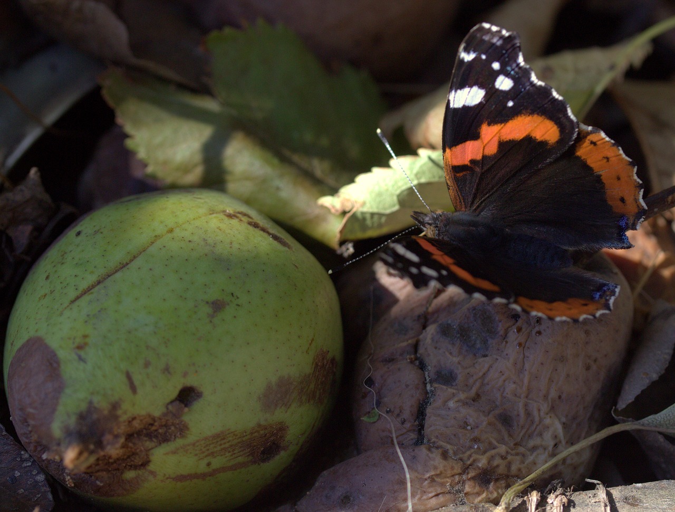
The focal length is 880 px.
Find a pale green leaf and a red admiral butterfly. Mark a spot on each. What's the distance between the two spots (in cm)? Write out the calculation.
Pale green leaf: pixel (213, 152), depth ≈ 12.4 cm
Red admiral butterfly: pixel (521, 192), depth ≈ 11.1 cm
Offset across the image ≈ 4.1 cm
Depth offset = 12.4 - 11.1 = 1.3 cm
Total distance = √(offset across the image² + depth offset²) = √(4.1² + 1.3²) = 4.3 cm
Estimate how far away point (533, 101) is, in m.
0.105
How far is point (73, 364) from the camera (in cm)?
8.9
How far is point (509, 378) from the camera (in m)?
0.100
